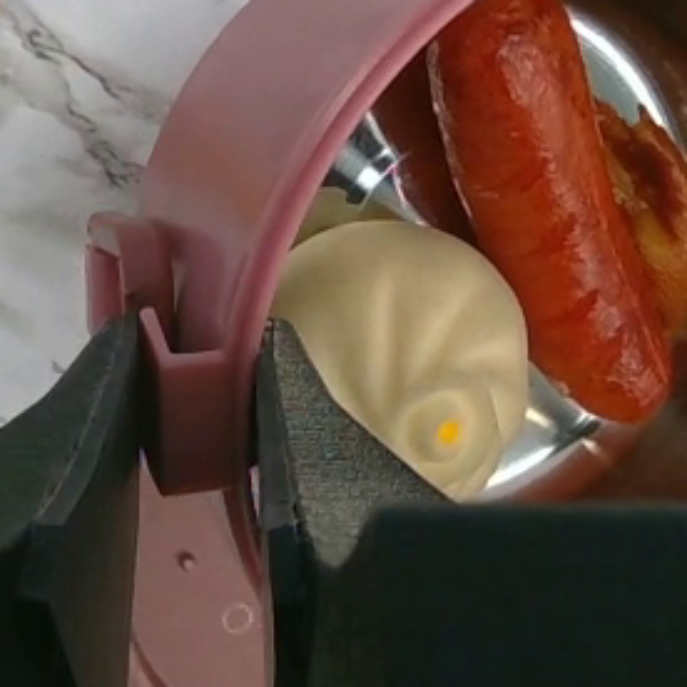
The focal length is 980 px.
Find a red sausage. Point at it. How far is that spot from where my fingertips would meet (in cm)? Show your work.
Where the fingertips would meet: at (203, 339), depth ≈ 14.9 cm
Red sausage: at (514, 98), depth ≈ 16.3 cm
Forward = object depth - fingertip depth = 16.3 - 14.9 = 1.4 cm
Right of the fingertips ≈ 5.1 cm
Down from the fingertips ≈ -3.8 cm
Straight-line distance = √(forward² + right² + down²) = √(1.4² + 5.1² + (-3.8)²) = 6.5 cm
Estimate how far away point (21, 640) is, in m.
0.057
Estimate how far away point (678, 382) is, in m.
0.214
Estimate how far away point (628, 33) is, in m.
0.189
